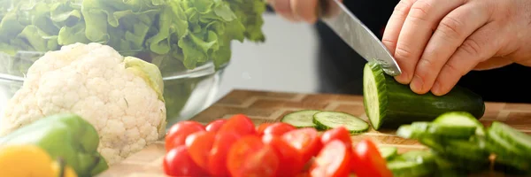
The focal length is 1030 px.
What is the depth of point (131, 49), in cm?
78.5
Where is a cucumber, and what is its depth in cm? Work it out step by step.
Position in the image: (410, 103)
Endpoints: (363, 96), (484, 109)
Apparent size = sqrt((484 - 363)**2 + (109 - 96)**2) = 122 px
True size ~ 9.1 cm
Distance = focal length * true size / apparent size = 1030 * 9.1 / 122 = 76.8 cm
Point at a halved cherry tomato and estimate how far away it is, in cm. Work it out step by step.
Position in the image: (304, 142)
Endpoints: (286, 133), (319, 150)
Apparent size = sqrt((319 - 286)**2 + (150 - 133)**2) = 37 px
True size ~ 2.3 cm
Distance = focal length * true size / apparent size = 1030 * 2.3 / 37 = 64.0 cm
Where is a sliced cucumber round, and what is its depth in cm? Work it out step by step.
Position in the image: (340, 121)
Endpoints: (313, 118), (368, 126)
Apparent size = sqrt((368 - 313)**2 + (126 - 118)**2) = 56 px
True size ~ 4.2 cm
Distance = focal length * true size / apparent size = 1030 * 4.2 / 56 = 77.2 cm
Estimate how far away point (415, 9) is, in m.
0.755
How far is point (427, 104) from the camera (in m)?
0.772
